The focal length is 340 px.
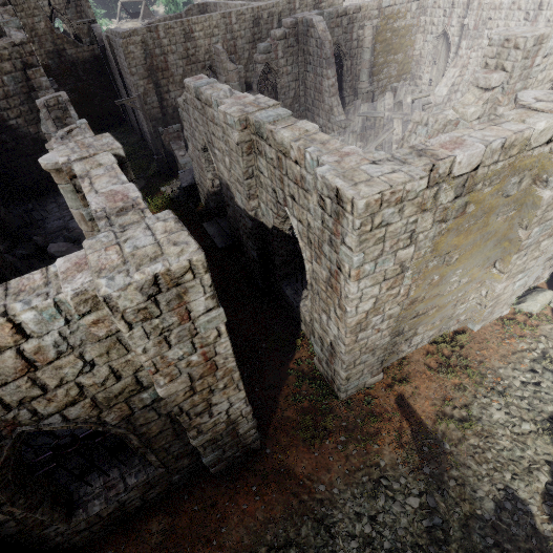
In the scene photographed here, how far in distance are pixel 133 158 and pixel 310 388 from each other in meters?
23.2

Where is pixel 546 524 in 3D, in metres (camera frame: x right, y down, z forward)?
(5.27, 4.88, 6.65)

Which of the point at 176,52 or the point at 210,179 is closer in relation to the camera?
the point at 210,179

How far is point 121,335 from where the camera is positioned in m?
4.48

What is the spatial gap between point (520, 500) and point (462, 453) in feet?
4.02

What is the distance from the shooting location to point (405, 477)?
752 cm

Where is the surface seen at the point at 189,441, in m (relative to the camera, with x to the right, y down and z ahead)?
(-1.88, 3.54, 6.90)

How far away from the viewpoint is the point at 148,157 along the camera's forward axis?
24896mm

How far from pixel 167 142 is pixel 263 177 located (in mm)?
15171

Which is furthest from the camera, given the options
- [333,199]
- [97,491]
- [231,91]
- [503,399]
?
[231,91]

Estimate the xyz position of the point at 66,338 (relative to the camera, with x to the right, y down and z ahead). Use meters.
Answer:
(-2.66, 0.79, 4.05)

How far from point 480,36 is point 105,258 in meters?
27.6

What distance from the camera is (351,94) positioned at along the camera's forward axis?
26325mm

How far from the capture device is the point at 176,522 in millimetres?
7227

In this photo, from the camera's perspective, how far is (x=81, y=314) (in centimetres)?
397

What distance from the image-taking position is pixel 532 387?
347 inches

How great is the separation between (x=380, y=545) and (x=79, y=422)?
20.6 feet

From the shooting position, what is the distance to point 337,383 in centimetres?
885

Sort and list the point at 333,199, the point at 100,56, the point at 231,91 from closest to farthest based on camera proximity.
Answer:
the point at 333,199 < the point at 231,91 < the point at 100,56

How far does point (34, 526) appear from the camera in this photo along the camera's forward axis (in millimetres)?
5634

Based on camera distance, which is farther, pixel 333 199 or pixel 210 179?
pixel 210 179

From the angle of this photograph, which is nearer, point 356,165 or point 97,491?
point 356,165

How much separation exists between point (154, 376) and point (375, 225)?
415 cm
